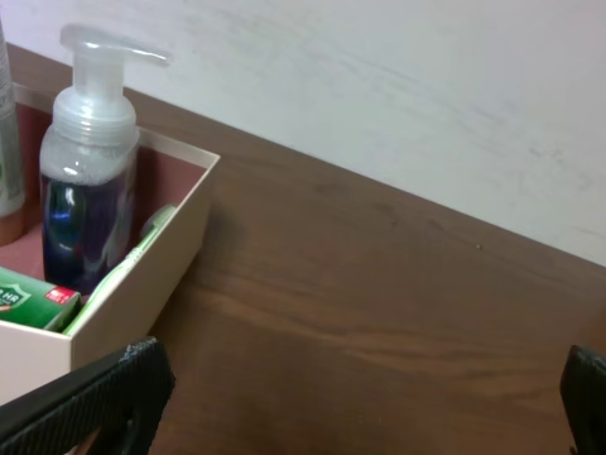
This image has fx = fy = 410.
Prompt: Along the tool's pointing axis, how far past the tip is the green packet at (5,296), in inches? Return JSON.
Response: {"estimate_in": 4.4}

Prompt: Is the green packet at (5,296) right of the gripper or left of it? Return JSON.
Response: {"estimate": "left"}

